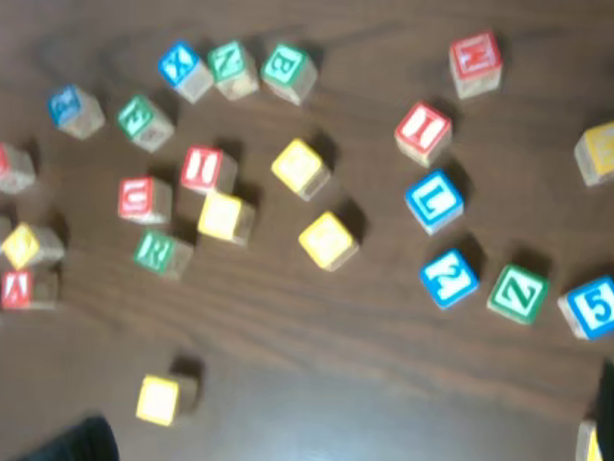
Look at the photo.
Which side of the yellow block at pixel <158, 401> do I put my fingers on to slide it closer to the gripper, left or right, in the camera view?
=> Left.
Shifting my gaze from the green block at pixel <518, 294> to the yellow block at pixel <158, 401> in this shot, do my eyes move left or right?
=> Left.
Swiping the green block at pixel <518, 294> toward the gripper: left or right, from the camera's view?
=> Left.
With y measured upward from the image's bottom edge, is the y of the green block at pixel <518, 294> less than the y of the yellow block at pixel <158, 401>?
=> No.
